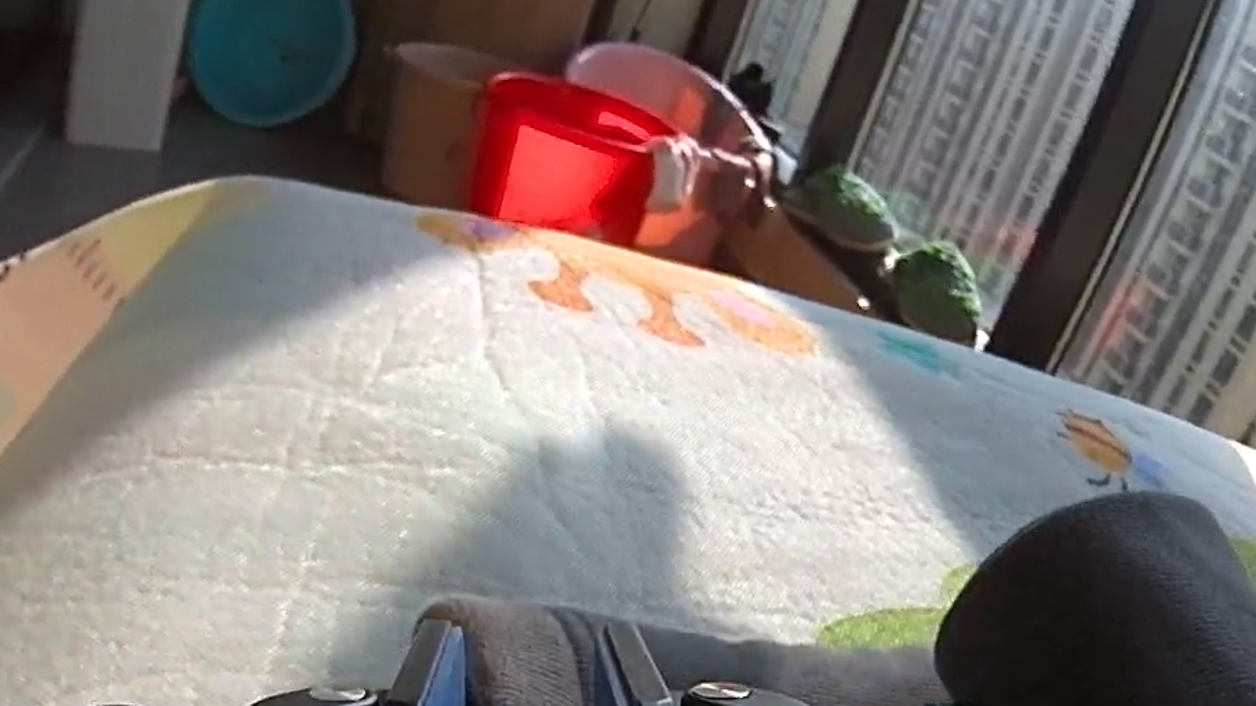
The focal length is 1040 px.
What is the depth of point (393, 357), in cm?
31.1
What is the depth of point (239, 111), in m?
1.982
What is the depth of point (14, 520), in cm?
20.4
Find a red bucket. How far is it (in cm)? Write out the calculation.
Location: (564, 160)
Edges: (478, 139), (652, 175)
Size in pixels = √((652 − 478)² + (175 − 139)²) = 178 px
Actual size ≈ 25.5 cm
Depth = focal length × actual size ÷ size in pixels = 1040 × 25.5 ÷ 178 = 149.0 cm
